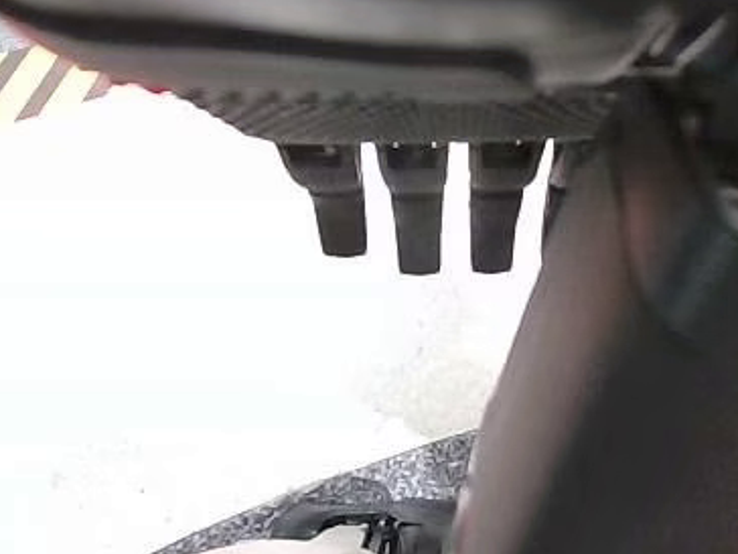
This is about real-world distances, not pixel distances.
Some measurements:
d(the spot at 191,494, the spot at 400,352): 0.202 metres.
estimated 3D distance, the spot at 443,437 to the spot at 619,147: 0.488 metres.
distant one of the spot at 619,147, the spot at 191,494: The spot at 191,494.
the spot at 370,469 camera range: 0.506 metres.
